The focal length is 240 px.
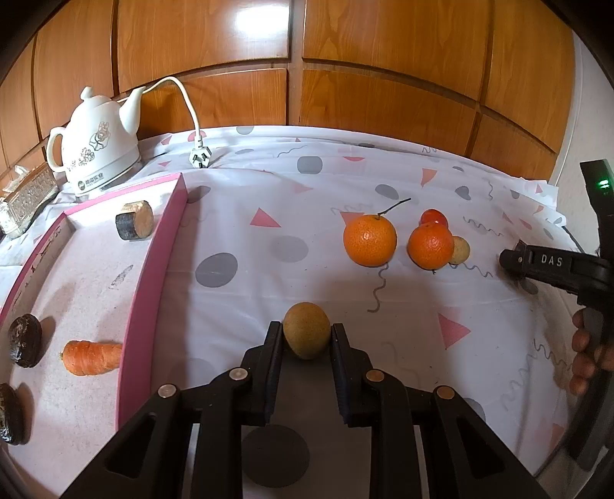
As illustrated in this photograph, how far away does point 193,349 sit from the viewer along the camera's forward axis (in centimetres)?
10.9

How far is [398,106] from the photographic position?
33.6cm

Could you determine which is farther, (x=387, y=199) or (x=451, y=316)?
(x=387, y=199)

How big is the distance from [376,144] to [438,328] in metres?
0.357

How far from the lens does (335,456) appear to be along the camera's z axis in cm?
7.7

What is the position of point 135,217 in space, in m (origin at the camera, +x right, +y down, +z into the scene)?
(-0.138, -0.041, 0.154)

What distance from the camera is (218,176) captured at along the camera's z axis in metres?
0.237

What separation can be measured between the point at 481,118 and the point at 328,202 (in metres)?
0.439

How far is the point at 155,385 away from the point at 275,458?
0.224ft

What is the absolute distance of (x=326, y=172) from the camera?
269 mm

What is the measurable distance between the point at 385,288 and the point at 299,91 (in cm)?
37.2

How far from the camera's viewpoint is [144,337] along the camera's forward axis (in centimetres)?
9.5

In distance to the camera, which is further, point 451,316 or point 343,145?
point 343,145

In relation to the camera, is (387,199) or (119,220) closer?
(119,220)

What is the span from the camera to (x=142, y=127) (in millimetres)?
334

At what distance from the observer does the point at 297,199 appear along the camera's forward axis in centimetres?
22.7

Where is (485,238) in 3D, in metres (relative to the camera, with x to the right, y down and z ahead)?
(0.215, -0.035, 0.219)

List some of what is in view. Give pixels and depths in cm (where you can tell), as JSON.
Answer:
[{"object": "round brown-green fruit", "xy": [306, 340], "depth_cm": 10.4}, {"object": "small tan fruit", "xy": [461, 250], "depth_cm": 16.8}, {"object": "white kettle", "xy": [96, 154]}, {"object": "red tomato", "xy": [434, 218]}, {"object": "pink-rimmed tray", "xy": [154, 269], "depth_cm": 12.1}, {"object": "patterned tin", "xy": [27, 196]}]
